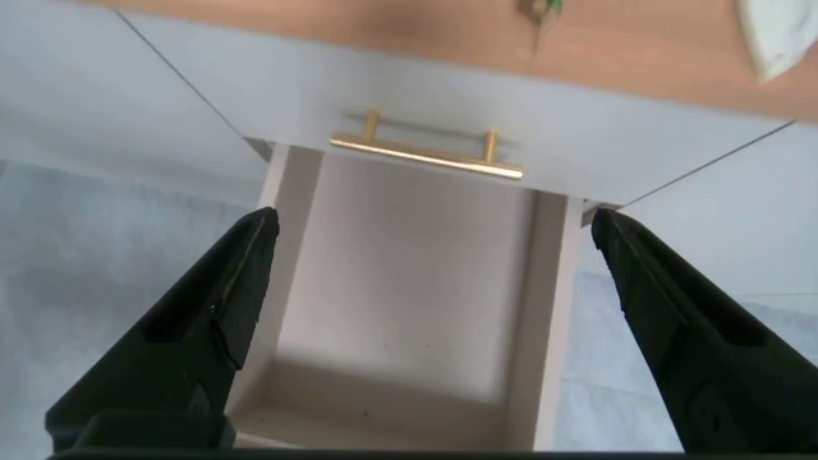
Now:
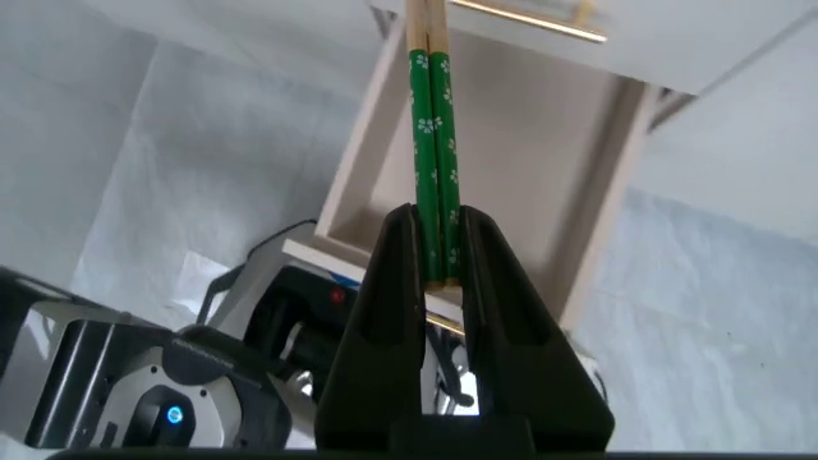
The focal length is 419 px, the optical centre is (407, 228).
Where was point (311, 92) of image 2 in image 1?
[204, 201]
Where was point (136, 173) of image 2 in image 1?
out of view
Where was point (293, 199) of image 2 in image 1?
hidden
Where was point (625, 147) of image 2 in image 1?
[560, 265]
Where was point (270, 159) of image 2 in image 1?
[161, 282]
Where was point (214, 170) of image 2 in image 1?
[90, 304]
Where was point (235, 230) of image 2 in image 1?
hidden
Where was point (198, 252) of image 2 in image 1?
hidden
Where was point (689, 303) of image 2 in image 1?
[639, 374]
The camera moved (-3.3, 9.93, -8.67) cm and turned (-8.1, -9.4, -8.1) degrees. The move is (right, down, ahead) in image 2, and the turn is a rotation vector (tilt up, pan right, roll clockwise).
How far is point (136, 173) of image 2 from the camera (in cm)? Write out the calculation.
In image 1: out of view, so can't triangulate
Estimated depth ≈ 119.3 cm
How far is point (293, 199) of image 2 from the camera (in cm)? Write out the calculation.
In image 1: hidden, so can't triangulate
Estimated depth ≈ 109.0 cm
